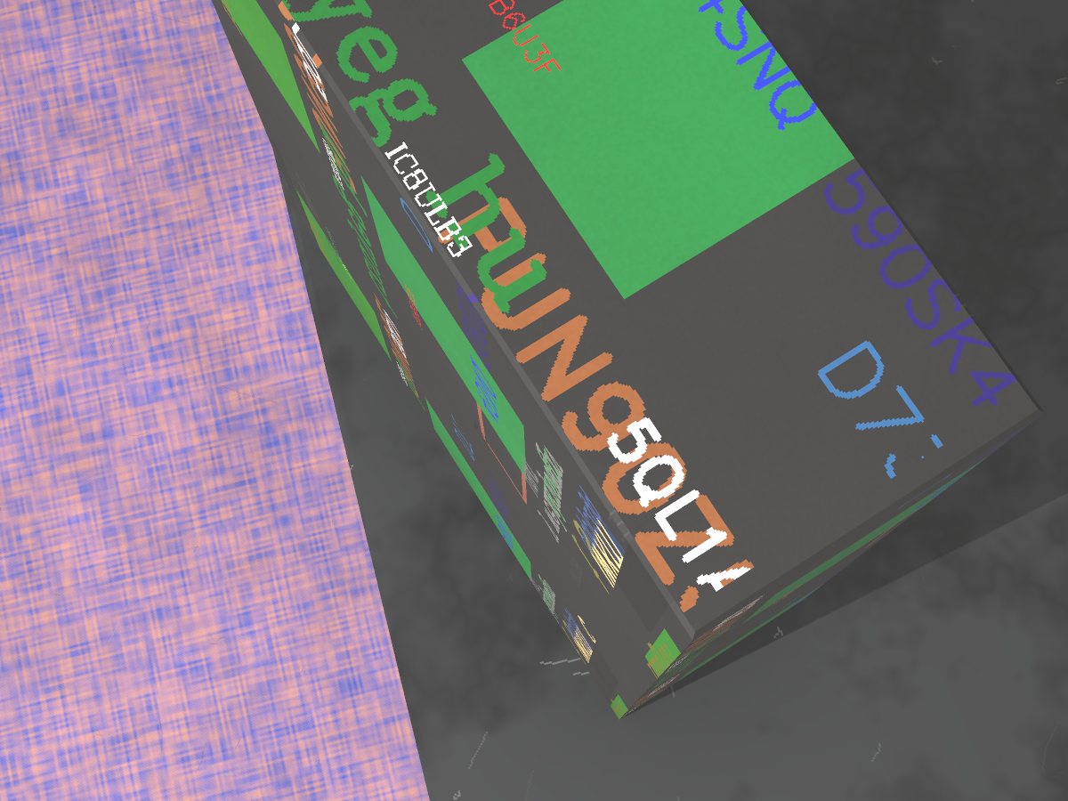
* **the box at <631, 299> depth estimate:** 9 in
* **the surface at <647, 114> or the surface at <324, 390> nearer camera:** the surface at <647, 114>
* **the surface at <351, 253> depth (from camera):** 14 in
